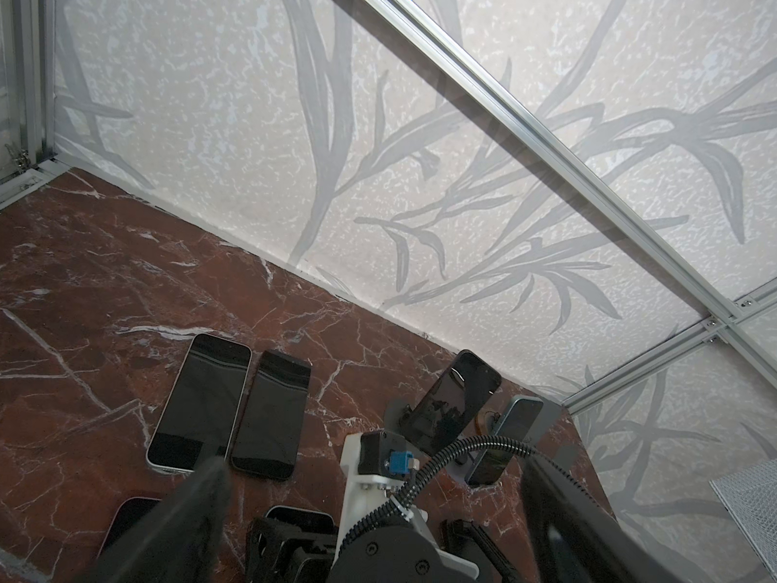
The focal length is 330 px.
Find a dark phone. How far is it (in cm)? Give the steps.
Location: (265, 446)
Endpoints: (258, 475), (288, 356)
Apparent size = √((288 − 258)² + (475 − 356)²) = 123 px
True size ≈ 14.3 cm
Depth = focal length × true size / apparent size = 330 × 14.3 / 123 = 38.4 cm
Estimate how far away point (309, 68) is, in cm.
43.4
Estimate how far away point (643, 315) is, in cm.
71.3
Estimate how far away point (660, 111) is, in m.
0.47
